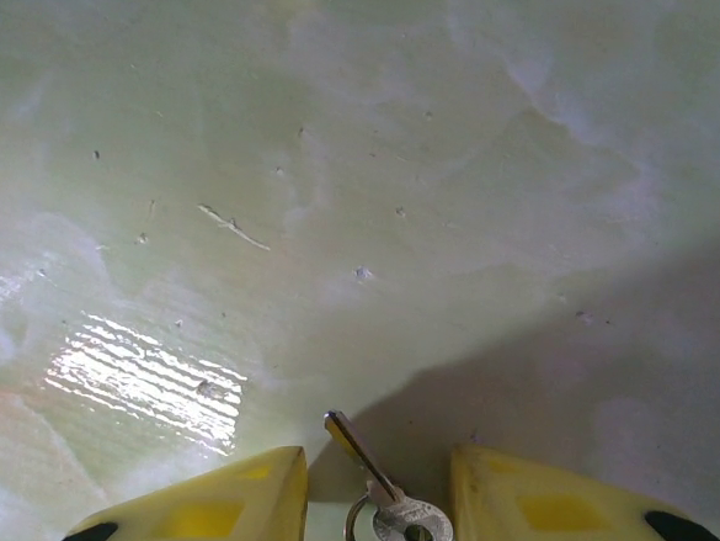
The key near [382, 503] has a depth from the camera of 9.0 cm.
The vector from the key near [382, 503] to the desk near [342, 168] has a length of 6.4 cm.
The scene depth at the desk near [342, 168] is 9.2 cm.
The real-world distance between the point at [206, 49] and the point at [132, 443] is approximately 8.0 cm.
